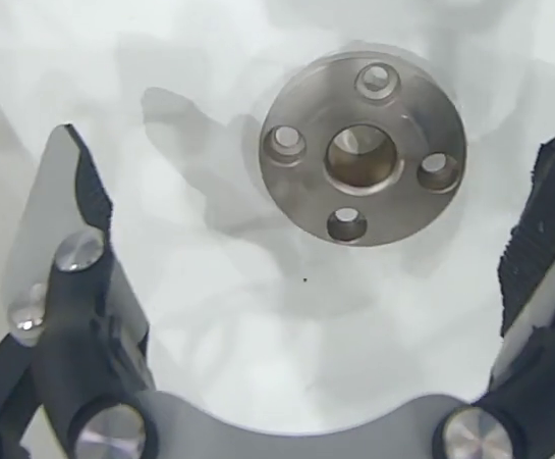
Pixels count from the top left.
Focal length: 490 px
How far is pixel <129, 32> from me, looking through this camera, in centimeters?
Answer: It's 14.1 centimeters away.
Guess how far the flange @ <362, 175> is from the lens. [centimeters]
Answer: The depth is 13.7 centimeters.
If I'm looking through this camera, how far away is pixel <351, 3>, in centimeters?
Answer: Approximately 12.7 centimeters.
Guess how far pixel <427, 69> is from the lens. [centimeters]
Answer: Estimated at 13.4 centimeters.
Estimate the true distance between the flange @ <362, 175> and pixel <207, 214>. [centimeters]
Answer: ~6.1 centimeters
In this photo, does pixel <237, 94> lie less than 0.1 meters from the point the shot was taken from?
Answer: Nope
